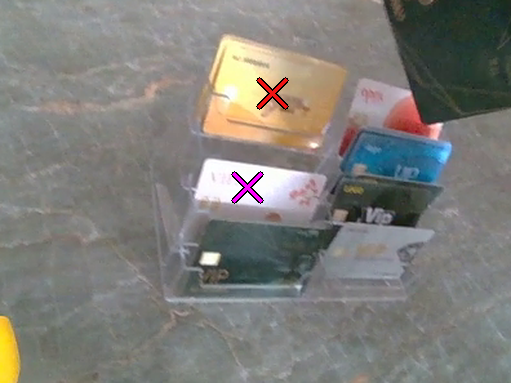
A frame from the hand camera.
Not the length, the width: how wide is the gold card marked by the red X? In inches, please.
2.3
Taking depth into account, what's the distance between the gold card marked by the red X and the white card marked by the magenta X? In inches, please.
2.3
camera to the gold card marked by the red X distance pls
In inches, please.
12.2
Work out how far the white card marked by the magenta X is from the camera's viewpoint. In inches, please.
11.9
